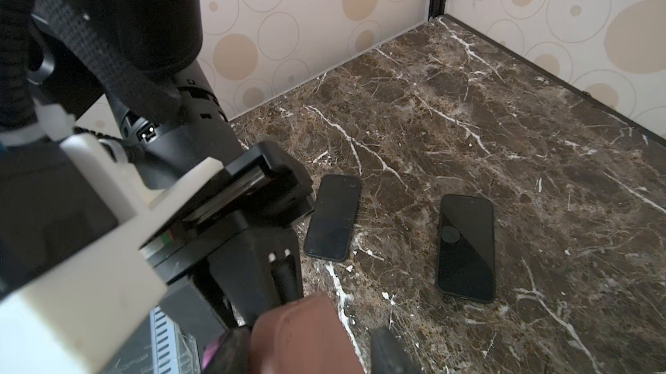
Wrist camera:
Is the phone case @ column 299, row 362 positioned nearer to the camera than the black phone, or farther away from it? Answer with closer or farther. closer
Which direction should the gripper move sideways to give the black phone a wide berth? left
